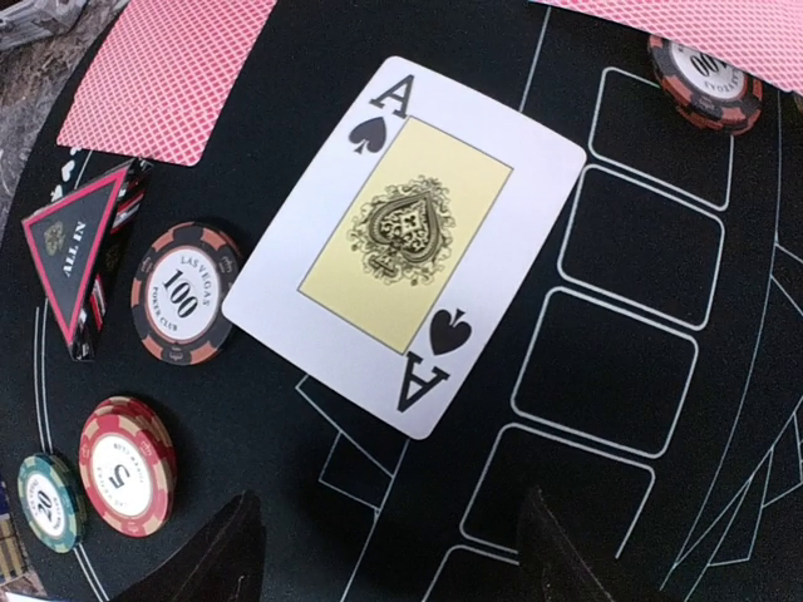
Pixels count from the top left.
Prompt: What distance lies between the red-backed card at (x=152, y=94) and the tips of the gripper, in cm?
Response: roughly 15.9 cm

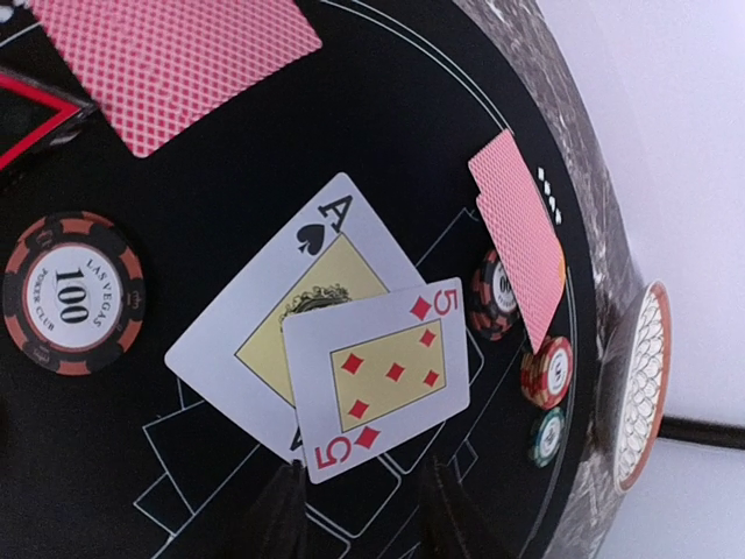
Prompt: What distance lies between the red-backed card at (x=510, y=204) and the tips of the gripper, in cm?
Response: roughly 15.6 cm

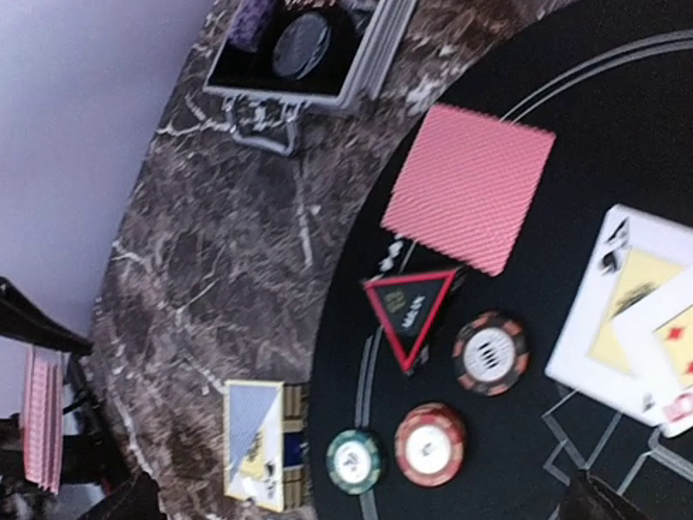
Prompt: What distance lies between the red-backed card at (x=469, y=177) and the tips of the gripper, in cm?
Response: roughly 21.2 cm

